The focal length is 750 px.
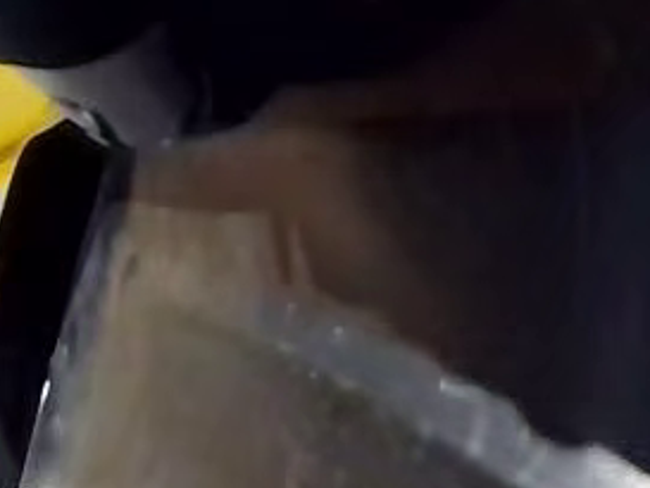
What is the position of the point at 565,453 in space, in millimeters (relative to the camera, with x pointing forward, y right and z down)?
(76, 24, 20)

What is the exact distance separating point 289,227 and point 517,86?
3.6 cm

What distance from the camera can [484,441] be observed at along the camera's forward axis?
0.266 ft

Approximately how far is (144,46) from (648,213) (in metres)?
0.058

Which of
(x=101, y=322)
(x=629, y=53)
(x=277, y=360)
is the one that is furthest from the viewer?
(x=101, y=322)

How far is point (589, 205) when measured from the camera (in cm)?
7.5

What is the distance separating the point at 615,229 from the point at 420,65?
2.8cm

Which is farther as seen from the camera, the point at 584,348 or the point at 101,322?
the point at 101,322

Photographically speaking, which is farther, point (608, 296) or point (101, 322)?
point (101, 322)

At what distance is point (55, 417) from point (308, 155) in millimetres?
75

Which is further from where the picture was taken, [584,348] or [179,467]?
[179,467]

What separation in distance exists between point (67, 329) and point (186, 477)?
0.122 feet

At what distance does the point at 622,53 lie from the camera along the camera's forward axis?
0.070 m

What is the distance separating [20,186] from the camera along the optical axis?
138mm

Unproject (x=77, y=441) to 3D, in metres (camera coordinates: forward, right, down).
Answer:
(0.134, -0.043, 0.034)

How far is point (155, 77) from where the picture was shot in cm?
9.1

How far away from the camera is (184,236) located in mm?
115

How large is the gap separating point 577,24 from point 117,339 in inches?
3.50

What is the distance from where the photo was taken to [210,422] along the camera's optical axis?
111 millimetres

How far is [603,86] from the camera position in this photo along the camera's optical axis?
73 mm

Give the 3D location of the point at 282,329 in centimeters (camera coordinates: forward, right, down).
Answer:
(10.0, -0.6, 1.1)

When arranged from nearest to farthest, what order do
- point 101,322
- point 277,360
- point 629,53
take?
point 629,53, point 277,360, point 101,322

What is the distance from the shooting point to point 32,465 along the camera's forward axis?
0.465 feet
